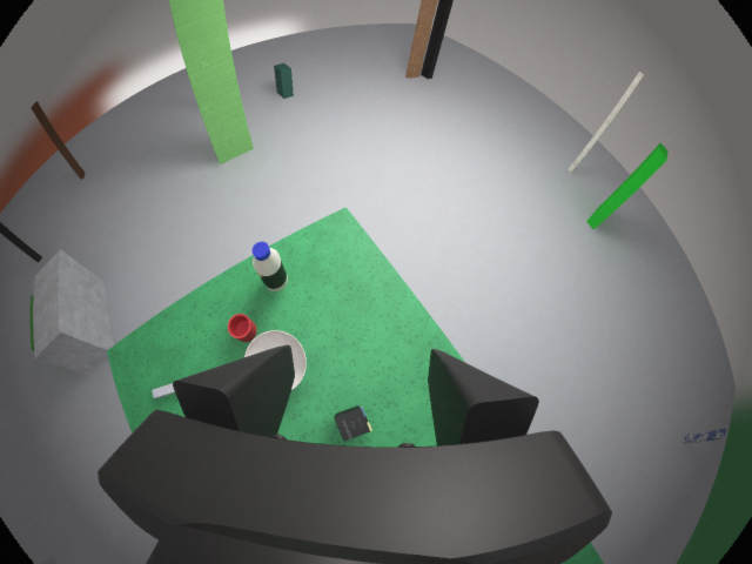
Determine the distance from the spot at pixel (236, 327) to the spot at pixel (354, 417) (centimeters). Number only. 28.5
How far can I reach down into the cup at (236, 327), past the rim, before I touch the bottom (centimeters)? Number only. 3.2
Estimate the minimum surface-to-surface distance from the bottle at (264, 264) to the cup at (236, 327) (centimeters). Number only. 7.2
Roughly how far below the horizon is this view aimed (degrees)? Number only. 65
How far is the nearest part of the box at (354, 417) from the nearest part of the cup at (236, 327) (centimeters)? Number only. 20.7
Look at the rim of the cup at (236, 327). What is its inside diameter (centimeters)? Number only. 4.0
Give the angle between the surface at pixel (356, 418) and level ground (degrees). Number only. 0
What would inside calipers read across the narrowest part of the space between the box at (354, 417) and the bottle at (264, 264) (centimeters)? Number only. 26.0
